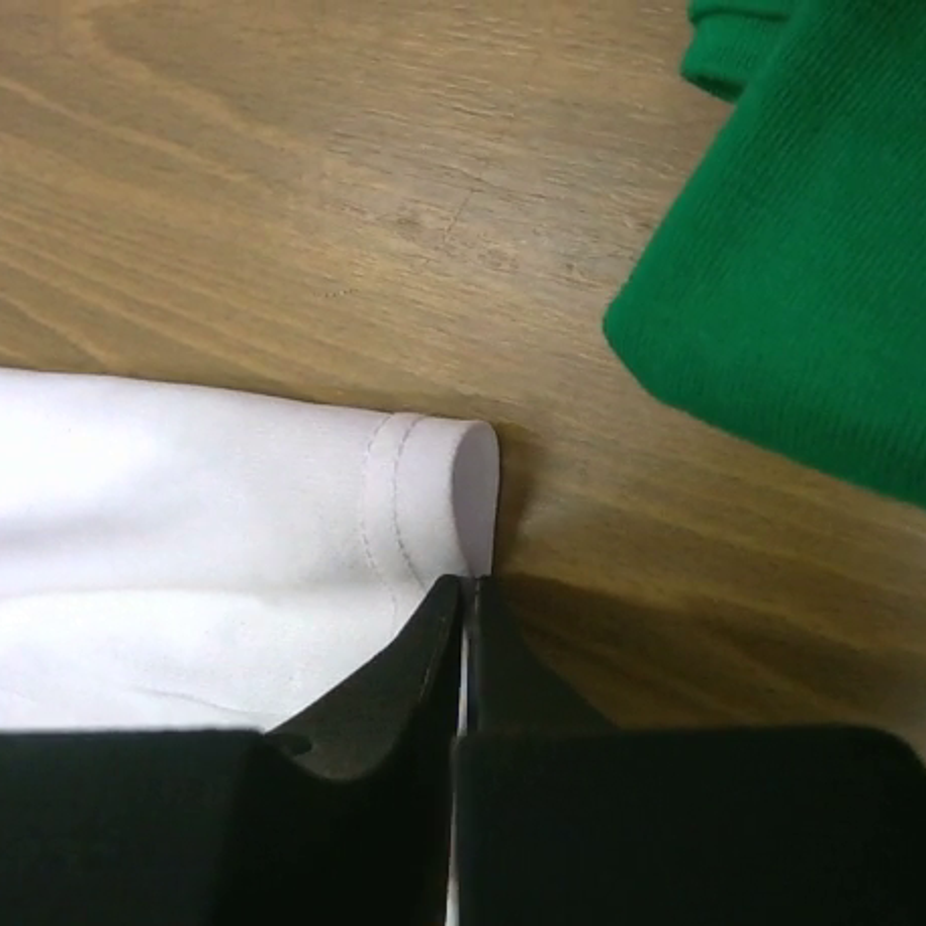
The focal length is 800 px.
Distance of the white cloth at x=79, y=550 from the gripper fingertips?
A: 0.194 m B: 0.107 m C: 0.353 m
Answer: B
